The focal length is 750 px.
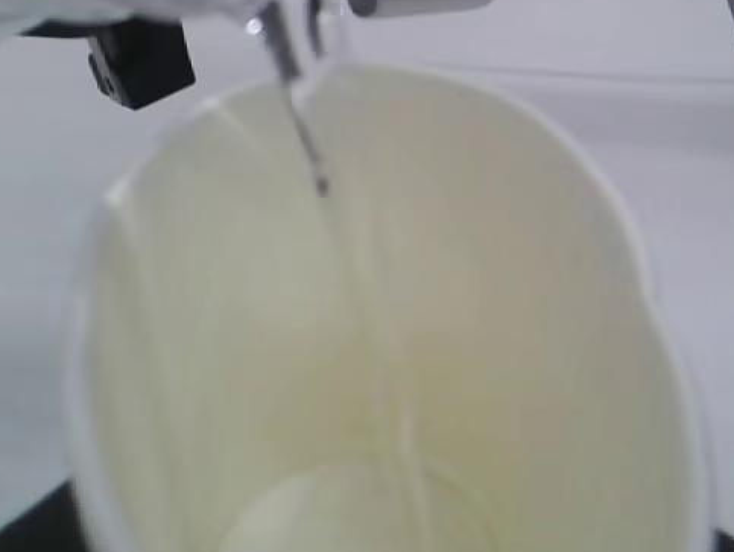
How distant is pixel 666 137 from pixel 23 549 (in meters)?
0.336

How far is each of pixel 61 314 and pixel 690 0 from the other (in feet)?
1.307

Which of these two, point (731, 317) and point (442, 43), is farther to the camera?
point (442, 43)

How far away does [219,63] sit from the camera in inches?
16.49

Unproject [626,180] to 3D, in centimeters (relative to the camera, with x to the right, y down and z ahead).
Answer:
(11.2, -4.1, 32.6)

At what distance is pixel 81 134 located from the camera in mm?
369

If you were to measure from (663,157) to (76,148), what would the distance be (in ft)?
0.901

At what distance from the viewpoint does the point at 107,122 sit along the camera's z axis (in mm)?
376

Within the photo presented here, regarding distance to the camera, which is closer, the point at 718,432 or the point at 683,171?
the point at 718,432

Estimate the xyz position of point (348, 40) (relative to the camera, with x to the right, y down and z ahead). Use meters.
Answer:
(-0.011, -0.139, 0.437)

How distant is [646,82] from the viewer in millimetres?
386

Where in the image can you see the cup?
(386, 408)

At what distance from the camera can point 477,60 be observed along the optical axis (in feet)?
1.349

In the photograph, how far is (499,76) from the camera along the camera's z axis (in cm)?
39.8

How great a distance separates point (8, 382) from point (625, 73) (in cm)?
32.5

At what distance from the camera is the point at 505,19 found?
44.8 centimetres

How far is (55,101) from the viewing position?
39.5 centimetres
